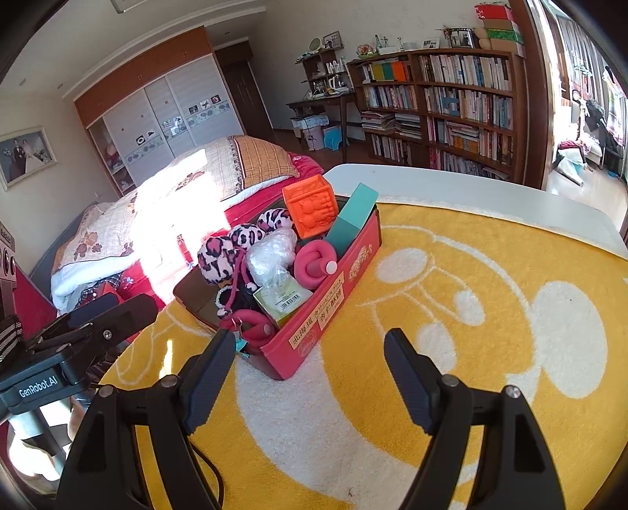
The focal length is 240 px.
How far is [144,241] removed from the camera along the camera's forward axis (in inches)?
45.95

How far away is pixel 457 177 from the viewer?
43.6 centimetres

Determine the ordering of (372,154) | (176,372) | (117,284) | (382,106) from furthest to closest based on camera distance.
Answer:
(372,154)
(382,106)
(117,284)
(176,372)

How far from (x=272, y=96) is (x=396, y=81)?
11.149 ft

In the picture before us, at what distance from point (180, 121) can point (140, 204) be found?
2580 millimetres

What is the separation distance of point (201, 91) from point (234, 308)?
13.173 feet

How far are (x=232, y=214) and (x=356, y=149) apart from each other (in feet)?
6.711

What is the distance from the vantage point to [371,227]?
0.929 ft

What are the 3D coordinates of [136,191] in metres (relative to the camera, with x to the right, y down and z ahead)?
(-1.334, -0.591, 1.438)

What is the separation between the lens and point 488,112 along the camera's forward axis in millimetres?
943

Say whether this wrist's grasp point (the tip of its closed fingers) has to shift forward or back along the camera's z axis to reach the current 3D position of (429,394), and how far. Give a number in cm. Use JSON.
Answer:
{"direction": "back", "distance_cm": 6.5}

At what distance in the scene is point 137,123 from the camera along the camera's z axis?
8.191 feet

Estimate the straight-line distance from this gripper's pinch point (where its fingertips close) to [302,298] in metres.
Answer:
0.094

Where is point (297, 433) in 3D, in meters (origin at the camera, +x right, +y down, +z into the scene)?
(-0.010, 0.139, 0.169)

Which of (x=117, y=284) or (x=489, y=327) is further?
(x=117, y=284)

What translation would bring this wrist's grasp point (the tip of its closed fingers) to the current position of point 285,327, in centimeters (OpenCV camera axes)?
(-2.0, 1.1, 5.9)

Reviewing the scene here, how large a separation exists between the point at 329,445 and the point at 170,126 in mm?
4142

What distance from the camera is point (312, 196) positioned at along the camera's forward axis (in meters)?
0.254

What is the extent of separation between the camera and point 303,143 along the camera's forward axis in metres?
3.138

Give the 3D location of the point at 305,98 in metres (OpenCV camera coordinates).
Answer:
(-0.037, -1.970, 2.291)

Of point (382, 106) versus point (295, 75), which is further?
point (295, 75)

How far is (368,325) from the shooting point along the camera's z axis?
23.4 centimetres

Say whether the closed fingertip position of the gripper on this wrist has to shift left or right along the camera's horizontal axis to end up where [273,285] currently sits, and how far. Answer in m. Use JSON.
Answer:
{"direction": "left", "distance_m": 0.036}

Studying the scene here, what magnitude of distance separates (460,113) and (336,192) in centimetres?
146.7

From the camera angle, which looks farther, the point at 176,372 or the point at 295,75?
the point at 295,75

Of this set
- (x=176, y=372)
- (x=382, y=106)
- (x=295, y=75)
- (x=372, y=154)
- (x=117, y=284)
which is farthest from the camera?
(x=295, y=75)

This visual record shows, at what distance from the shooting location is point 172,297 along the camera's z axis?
1266 millimetres
